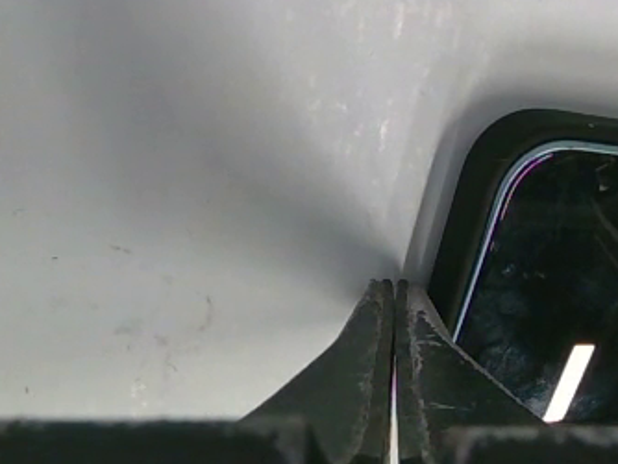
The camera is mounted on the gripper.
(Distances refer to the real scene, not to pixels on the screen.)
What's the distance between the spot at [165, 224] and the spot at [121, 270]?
1.2 centimeters
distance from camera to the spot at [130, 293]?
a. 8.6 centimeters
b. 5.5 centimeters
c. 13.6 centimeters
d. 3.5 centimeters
c
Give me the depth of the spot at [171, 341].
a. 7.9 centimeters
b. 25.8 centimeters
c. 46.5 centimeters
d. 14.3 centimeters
d
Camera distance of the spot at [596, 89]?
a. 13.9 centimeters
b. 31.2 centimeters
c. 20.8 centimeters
a
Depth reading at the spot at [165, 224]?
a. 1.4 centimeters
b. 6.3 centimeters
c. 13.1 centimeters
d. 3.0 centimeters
c
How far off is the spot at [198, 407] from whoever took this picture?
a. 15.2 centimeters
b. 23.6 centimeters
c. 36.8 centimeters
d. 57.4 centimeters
a
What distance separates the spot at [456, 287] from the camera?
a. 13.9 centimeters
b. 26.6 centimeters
a
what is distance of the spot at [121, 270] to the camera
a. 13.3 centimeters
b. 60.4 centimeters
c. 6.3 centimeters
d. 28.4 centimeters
a
